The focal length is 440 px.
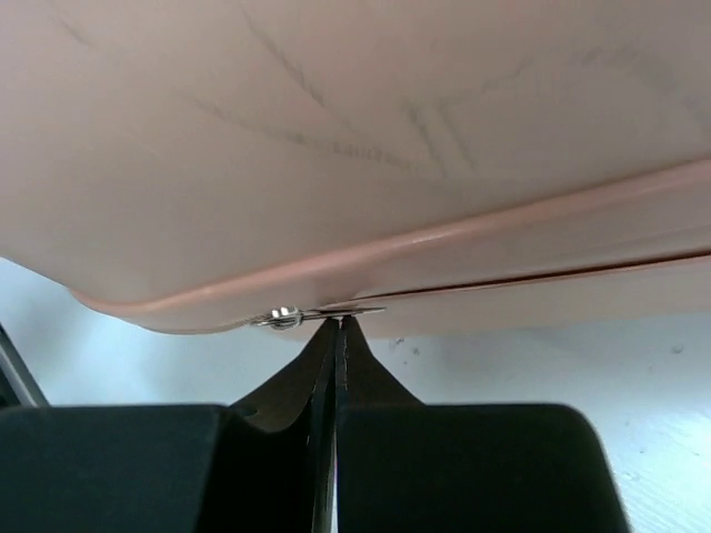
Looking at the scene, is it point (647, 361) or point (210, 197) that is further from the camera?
point (647, 361)

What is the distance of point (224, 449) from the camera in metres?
0.033

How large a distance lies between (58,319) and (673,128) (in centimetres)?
45.5

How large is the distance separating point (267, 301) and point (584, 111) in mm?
85

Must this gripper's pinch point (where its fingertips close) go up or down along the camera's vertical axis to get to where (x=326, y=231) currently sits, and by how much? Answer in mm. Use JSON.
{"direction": "up", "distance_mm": 27}

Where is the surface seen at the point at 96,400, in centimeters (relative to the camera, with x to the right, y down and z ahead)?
(-19.3, 9.7, 32.1)

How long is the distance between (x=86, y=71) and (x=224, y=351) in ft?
0.797

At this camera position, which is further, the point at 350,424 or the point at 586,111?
the point at 586,111

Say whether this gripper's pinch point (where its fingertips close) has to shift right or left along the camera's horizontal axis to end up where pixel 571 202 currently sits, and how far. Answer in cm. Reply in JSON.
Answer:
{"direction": "right", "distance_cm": 4.3}

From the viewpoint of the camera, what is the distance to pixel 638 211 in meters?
0.076

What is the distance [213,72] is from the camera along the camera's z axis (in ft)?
0.210

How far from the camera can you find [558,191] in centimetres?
7.7

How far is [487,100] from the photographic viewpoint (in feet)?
0.207

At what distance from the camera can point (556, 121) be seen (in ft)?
0.213

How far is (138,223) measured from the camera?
0.095 metres

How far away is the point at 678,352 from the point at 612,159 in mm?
157

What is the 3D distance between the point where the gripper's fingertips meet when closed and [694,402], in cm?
14.6

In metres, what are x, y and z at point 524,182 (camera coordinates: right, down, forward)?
(0.029, -0.015, 0.076)

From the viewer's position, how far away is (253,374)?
271mm

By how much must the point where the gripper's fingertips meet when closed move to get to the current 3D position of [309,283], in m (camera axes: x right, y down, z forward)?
(-0.007, -0.016, -0.042)

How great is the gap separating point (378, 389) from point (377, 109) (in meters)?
0.051

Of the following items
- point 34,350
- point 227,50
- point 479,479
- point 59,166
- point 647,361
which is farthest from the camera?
point 34,350

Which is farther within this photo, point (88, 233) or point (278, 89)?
point (88, 233)

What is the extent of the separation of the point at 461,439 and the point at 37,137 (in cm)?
8.6

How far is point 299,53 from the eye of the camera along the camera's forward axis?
6.0 cm

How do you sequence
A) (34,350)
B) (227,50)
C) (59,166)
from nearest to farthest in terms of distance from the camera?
(227,50)
(59,166)
(34,350)

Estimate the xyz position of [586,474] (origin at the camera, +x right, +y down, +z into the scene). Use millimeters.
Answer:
(16, 14, 30)
